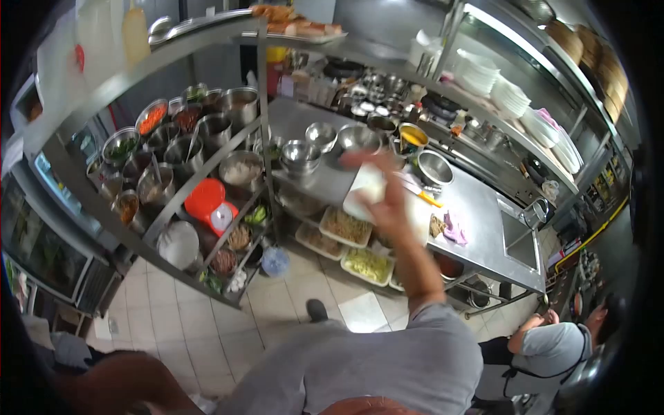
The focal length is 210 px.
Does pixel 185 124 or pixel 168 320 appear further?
pixel 168 320

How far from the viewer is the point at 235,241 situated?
3.395ft

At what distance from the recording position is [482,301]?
117.7 centimetres

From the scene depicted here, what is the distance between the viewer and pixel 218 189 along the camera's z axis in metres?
0.721

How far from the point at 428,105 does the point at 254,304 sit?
2.264 metres

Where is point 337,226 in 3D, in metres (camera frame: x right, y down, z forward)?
(0.073, 0.152, 1.105)

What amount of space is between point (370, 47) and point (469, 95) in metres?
1.620

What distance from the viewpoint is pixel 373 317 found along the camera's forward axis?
4.483ft

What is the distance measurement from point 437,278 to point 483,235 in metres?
0.813

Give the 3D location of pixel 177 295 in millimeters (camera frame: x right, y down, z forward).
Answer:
(-1156, 778, 1257)

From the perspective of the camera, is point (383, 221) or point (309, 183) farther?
point (309, 183)

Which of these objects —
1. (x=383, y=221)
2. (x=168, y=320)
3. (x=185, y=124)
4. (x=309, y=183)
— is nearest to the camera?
(x=383, y=221)

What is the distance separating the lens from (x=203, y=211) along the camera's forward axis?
0.697 metres

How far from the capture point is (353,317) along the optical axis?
1.378m

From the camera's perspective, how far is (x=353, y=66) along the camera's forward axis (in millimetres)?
1905

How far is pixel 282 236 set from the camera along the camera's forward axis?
1599 millimetres

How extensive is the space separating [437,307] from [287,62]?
2543 millimetres

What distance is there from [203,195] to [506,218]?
5.887ft

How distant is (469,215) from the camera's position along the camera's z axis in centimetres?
92.6

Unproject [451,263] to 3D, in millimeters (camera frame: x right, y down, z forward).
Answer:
(770, 397, 1059)

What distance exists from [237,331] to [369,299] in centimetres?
100.3

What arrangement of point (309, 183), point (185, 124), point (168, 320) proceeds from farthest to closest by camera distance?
point (168, 320)
point (309, 183)
point (185, 124)
